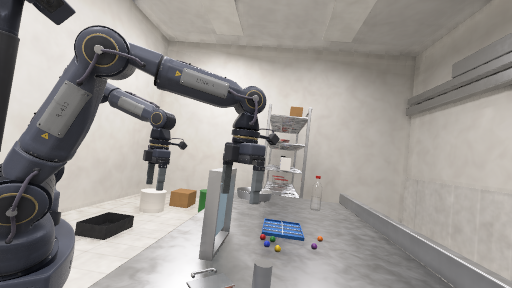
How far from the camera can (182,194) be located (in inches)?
185.03

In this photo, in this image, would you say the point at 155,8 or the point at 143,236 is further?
the point at 155,8

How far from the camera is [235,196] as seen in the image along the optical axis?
5.889ft

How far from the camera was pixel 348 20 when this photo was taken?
4347mm

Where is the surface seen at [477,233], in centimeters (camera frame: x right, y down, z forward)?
(320.1, 129.3, 334.5)

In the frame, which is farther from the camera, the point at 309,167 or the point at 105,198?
the point at 309,167

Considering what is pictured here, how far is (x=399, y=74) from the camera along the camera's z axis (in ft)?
18.185

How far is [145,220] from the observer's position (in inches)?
144.15

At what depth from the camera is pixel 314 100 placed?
569.7 cm

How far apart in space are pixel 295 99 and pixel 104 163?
4.325 metres

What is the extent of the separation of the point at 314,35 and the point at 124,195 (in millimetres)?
5432

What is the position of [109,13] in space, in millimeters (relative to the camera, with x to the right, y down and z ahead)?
(-2574, -2293, 4069)

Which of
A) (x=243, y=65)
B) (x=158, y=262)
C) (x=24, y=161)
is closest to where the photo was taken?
(x=24, y=161)

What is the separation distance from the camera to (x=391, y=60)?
18.311 ft

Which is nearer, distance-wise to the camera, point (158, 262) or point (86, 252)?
point (158, 262)

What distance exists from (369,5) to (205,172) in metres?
4.818

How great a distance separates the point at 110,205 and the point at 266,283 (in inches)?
188.48

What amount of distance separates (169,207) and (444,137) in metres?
5.389

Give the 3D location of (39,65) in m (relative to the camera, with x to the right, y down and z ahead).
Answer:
(-2.821, -1.023, 3.016)

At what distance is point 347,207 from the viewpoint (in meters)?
1.786

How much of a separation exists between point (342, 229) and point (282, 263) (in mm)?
602

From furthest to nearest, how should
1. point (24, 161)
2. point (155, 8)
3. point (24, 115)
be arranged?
point (155, 8), point (24, 115), point (24, 161)

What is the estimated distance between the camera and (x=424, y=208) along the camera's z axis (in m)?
4.574
